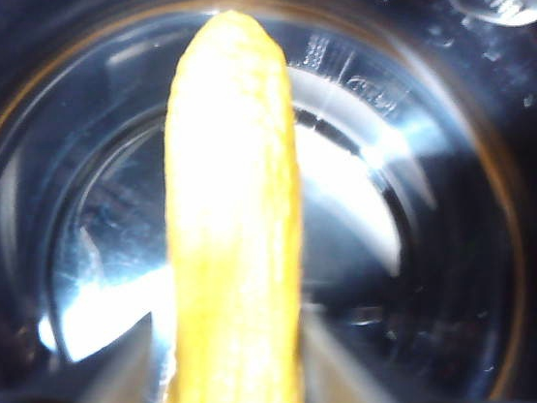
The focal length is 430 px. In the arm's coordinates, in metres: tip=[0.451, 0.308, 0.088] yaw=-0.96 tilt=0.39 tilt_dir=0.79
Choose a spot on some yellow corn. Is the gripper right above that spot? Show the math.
Yellow corn: at (232, 221)
Spot straight below the gripper: (234, 313)
Error right in the picture ≈ 0.001 m
Error up in the picture ≈ 0.027 m
Picture right, in the arm's axes = (cos(yaw), sin(yaw)) = (cos(-0.96), sin(-0.96)) = (0.574, -0.819)
Picture up, in the arm's axes = (-sin(yaw), cos(yaw)) = (0.819, 0.574)
Move = error right × picture right + error up × picture up = 0.001 × (0.574, -0.819) + 0.027 × (0.819, 0.574) = (0.023, 0.015) m
New position = tip + move = (0.451, 0.308) + (0.023, 0.015) = (0.474, 0.323) m
Distance to move = √(0.023² + 0.015²) = 0.027 m
Lined up (within 0.02 m)? 0.027 ≥ 0.02, so no
